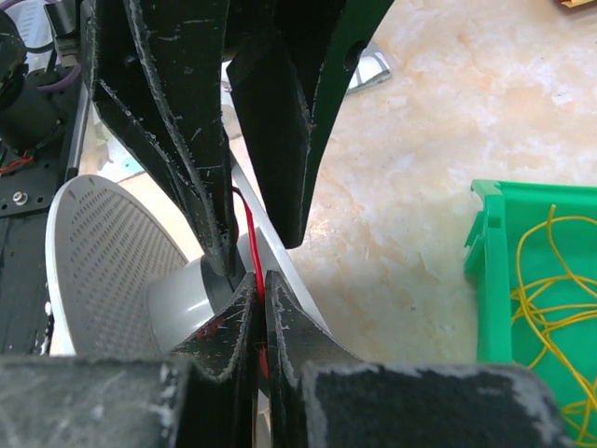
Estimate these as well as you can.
[request] How far is the point at <366, 183> from where the picture was taken?
a) 74 centimetres b) 15 centimetres c) 34 centimetres
[reply] c
[request] In this image, which is closer: the point at <76, 297> or the point at <493, 321>?
a) the point at <493, 321> b) the point at <76, 297>
[reply] b
[request] Now determine: the point at <160, 51> or the point at <576, 108>, which is farther from the camera?
a) the point at <160, 51> b) the point at <576, 108>
[reply] b
[request] How far apart, point to point, are the point at <76, 297> and the point at <493, 321>?
a) 50 centimetres b) 30 centimetres c) 19 centimetres
[reply] c
[request] How far back from the point at <85, 217> is the point at <424, 48> along the optical axis?
a) 24 centimetres b) 39 centimetres
[reply] a
